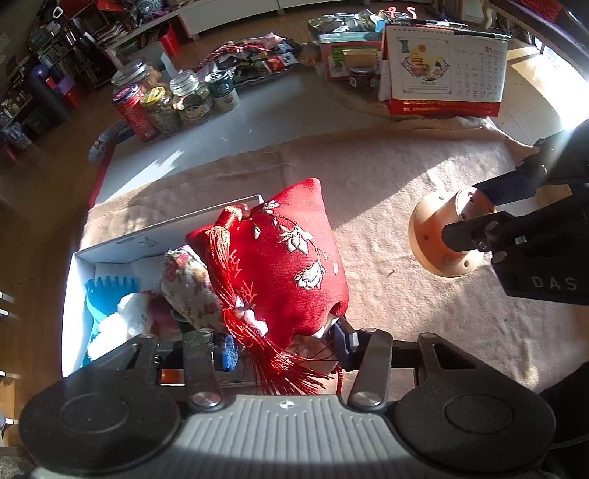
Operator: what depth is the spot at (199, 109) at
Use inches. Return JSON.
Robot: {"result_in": 20.6}
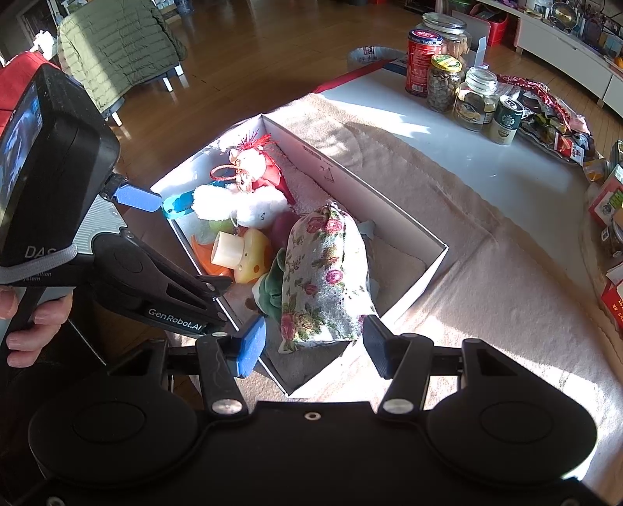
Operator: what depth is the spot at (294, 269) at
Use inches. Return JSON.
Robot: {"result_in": 8.7}
